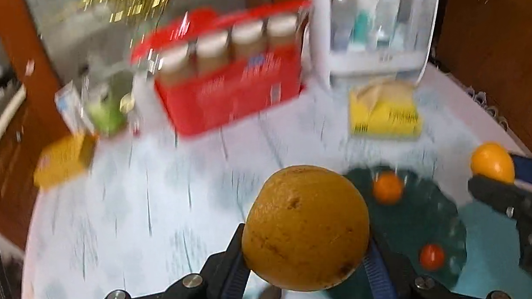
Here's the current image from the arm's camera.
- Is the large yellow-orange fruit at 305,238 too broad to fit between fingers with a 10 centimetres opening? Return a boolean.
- false
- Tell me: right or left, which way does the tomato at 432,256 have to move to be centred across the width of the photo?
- left
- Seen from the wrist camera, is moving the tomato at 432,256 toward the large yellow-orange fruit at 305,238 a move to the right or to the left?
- left
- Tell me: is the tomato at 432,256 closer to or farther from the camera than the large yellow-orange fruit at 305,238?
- farther
